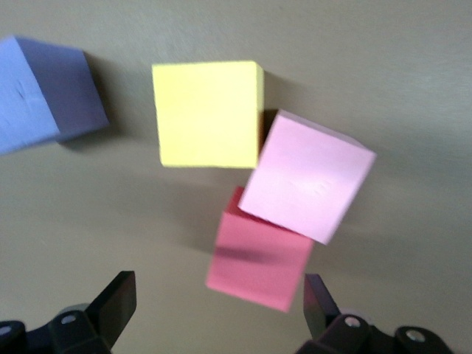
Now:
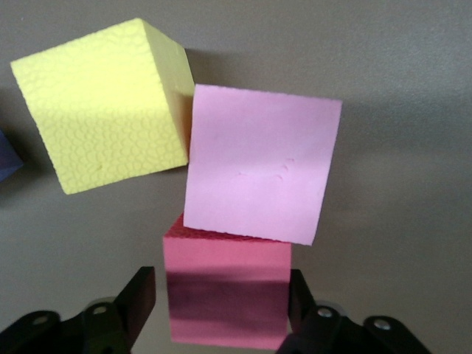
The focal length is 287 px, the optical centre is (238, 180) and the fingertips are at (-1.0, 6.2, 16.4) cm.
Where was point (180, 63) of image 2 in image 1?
[262, 86]
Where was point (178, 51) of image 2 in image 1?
[262, 77]
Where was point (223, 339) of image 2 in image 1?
[244, 292]
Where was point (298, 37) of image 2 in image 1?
[354, 81]
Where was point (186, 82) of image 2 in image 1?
[262, 100]
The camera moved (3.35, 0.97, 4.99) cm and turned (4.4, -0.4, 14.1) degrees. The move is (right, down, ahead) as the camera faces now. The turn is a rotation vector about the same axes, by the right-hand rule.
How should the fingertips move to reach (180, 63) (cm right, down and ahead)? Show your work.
In image 1: (262, 86)
Lens distortion: small
With the camera's turn undone = (262, 86) rotated by (-4.4, 0.4, -14.1) degrees = (243, 106)
Shift in x = 243 - 180 = 63 px
Pixels from centre = 243 - 238 = 5 px
Depth = (focal length · move right - pixels from centre · move ahead) / shift = (287 · 3.35 - 5 · 4.99) / 63 = (961.45 - 24.95) / 63 = 936.5 / 63 = 14.9 cm
Right of the camera = (x - centre x) · depth / focal length = (180 - 238) · 14.9 / 287 = -3.0 cm
Down from the camera = (y - centre y) · depth / focal length = (63 - 180) · 14.9 / 287 = -6.1 cm
From the fingertips = (right, down, depth) - fingertips = (-3.0, -6.1, 14.9) - (-1.0, 6.2, 16.4) = (-2.0, -12.3, -1.5) cm
Between the fingers? no
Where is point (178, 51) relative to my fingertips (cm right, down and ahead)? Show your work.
In image 1: (262, 77)
Lens distortion: small
With the camera's turn undone = (262, 77) rotated by (-4.4, 0.4, -14.1) degrees = (241, 98)
Shift in x = 241 - 178 = 63 px
Pixels from centre = 241 - 238 = 3 px
Depth = (focal length · move right - pixels from centre · move ahead) / shift = (287 · 3.35 - 3 · 4.99) / 63 = (961.45 - 14.97) / 63 = 946.48 / 63 = 15.0 cm
Right of the camera = (x - centre x) · depth / focal length = (178 - 238) · 15.0 / 287 = -3.1 cm
Down from the camera = (y - centre y) · depth / focal length = (51 - 180) · 15.0 / 287 = -6.7 cm
From the fingertips = (right, down, depth) - fingertips = (-3.1, -6.7, 15.0) - (-1.0, 6.2, 16.4) = (-2.1, -12.9, -1.4) cm
Between the fingers? no
